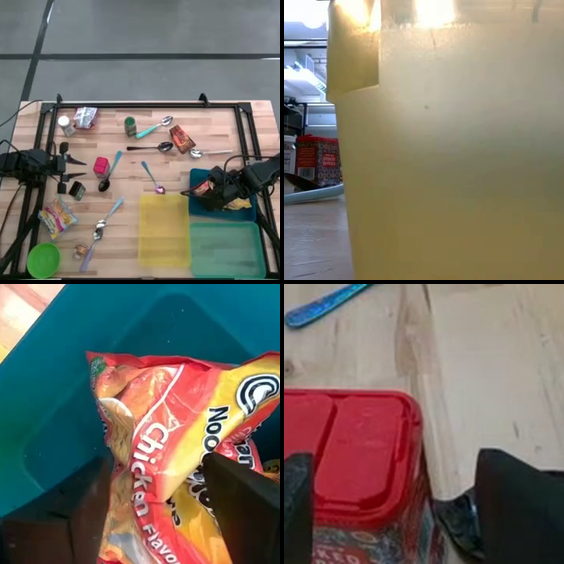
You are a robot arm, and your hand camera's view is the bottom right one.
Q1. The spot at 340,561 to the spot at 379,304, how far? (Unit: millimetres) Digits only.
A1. 204

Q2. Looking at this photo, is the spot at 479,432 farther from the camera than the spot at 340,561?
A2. Yes

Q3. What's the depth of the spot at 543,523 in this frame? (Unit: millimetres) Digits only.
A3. 80

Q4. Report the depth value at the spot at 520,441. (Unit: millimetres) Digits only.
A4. 263

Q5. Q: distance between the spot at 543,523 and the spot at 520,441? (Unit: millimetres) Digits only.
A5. 185

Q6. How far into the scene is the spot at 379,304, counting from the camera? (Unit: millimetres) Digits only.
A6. 344

